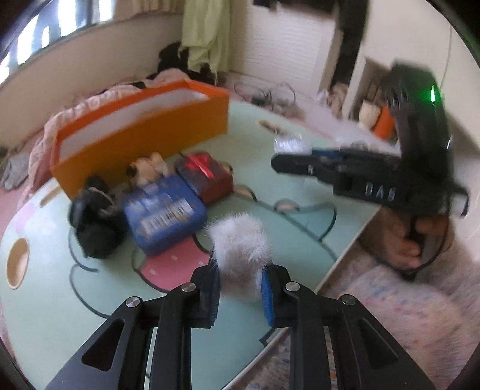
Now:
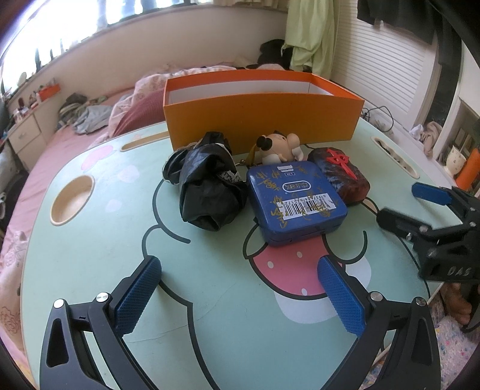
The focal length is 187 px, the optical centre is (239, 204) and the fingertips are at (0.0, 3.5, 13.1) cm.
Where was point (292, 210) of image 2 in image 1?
[153, 224]
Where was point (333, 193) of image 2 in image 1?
[191, 197]
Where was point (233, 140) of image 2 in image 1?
[116, 172]
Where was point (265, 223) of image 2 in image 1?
[136, 242]
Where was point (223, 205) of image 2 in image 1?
[102, 239]
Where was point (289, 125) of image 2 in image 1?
[166, 139]
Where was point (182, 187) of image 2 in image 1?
[76, 234]
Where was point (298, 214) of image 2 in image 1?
[159, 226]
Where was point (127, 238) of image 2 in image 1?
[60, 283]
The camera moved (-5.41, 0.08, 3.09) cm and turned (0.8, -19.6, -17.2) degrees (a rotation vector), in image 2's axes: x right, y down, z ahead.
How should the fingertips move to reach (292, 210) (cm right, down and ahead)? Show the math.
Same point in image 1: (153, 224)
Lens distortion: too large to triangulate
Depth ≈ 11.7 cm
Right of the camera = (x - centre x) × depth / focal length = (292 - 239) × 11.7 / 187 = 3.3 cm
Down from the camera = (y - centre y) × depth / focal length = (210 - 204) × 11.7 / 187 = 0.4 cm
From the fingertips = (right, down, depth) - fingertips = (3.3, 0.4, 11.7) - (0.0, 3.5, 13.1) = (3.3, -3.1, -1.4) cm
Between the fingers? no
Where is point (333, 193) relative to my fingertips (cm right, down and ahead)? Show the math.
Same point in image 1: (191, 197)
Lens distortion: too large to triangulate
Depth ≈ 12.5 cm
Right of the camera ≈ 6.9 cm
Down from the camera ≈ -0.8 cm
From the fingertips = (right, down, depth) - fingertips = (6.9, -0.8, 12.5) - (0.0, 3.5, 13.1) = (6.9, -4.3, -0.6) cm
Between the fingers? no
